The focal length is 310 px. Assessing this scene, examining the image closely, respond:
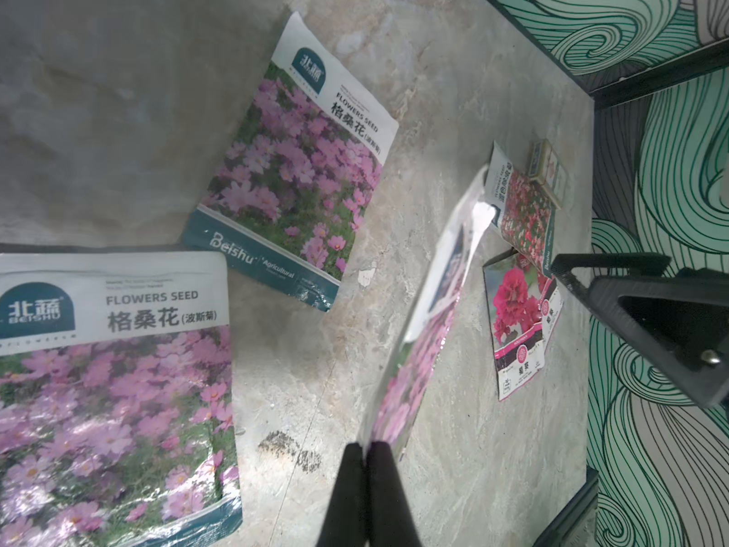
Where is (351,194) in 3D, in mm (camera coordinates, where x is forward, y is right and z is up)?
(259, -11, 61)

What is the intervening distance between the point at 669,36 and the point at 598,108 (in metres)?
0.146

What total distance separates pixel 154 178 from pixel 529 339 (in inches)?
18.42

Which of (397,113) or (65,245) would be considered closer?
(65,245)

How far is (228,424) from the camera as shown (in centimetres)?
19.8

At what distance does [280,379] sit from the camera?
0.221 m

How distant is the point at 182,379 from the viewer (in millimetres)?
181

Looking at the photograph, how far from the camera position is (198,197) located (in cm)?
19.0

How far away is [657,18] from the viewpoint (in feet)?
1.515

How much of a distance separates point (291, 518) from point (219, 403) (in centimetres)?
10.9

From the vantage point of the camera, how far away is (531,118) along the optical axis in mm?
448

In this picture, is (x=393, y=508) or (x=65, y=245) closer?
(x=393, y=508)

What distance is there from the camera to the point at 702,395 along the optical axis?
0.548 feet

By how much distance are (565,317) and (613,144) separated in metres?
0.370

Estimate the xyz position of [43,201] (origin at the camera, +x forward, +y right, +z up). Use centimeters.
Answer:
(15.0, -15.7, 3.3)

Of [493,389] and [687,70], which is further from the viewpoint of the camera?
[687,70]

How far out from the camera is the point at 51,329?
0.148 meters

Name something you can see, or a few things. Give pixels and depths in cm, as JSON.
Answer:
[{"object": "red-pink mix packet", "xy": [526, 214], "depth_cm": 42.5}]
